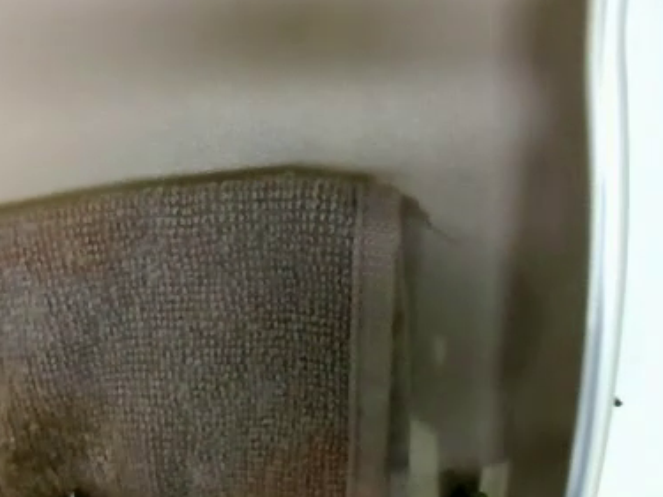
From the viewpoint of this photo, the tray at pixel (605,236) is 0.11 m away.
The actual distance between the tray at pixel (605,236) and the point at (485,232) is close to 0.02 m.
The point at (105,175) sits 0.12 m from the camera.
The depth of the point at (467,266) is 0.12 m.
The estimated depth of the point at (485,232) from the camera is 0.12 m.
